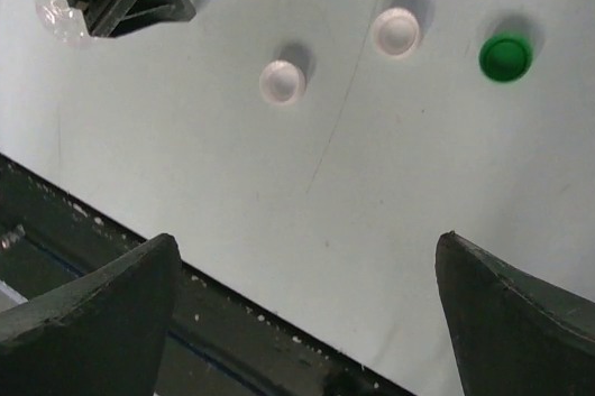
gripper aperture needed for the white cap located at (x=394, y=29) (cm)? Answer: 3.0 cm
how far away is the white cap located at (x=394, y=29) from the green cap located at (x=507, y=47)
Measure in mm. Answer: 71 mm
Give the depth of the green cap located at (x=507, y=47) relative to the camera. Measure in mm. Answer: 292 mm
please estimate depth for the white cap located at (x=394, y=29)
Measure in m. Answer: 0.316 m
